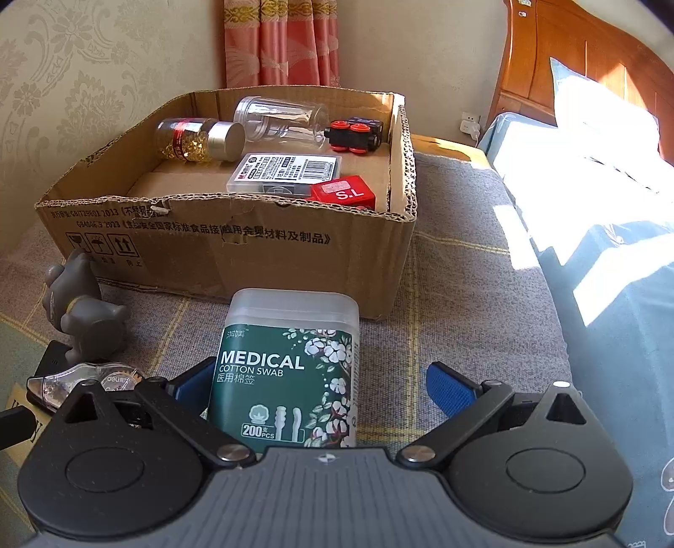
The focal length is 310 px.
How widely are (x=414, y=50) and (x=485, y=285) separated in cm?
127.1

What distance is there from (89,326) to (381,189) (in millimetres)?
238

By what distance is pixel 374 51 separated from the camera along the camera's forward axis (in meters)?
1.010

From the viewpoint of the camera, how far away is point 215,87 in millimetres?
685

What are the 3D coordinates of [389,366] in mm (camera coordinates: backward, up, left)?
(-171, -43, -35)

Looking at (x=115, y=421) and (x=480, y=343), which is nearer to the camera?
(x=115, y=421)

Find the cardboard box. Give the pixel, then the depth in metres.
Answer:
(236,253), 0.155 metres

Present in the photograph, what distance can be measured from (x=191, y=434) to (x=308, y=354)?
0.227 feet

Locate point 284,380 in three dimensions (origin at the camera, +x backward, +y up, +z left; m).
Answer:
(-0.120, -0.036, 0.017)

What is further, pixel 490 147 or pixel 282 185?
pixel 490 147

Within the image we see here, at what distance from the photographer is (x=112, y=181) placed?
0.225m

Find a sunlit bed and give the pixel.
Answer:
(590, 211)

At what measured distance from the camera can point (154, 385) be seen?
0.089m

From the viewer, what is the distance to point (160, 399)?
0.259 feet

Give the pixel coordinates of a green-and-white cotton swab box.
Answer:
[287,371]

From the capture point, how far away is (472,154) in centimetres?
36.3

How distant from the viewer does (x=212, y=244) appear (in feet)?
0.500

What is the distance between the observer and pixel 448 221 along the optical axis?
0.851 ft

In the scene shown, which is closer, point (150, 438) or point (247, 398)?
point (150, 438)

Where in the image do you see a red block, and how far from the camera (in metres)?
(346, 194), 0.194 metres

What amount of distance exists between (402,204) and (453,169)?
0.231m
